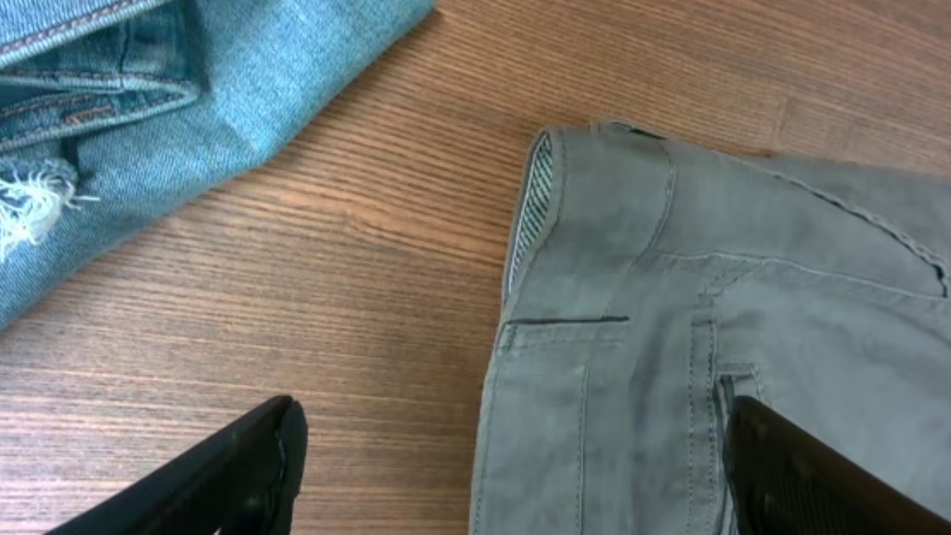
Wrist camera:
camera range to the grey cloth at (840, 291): 0.255 metres
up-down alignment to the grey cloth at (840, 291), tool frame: 0.067 metres down
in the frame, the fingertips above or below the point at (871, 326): below
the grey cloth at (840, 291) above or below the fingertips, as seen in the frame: above
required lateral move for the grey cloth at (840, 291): right
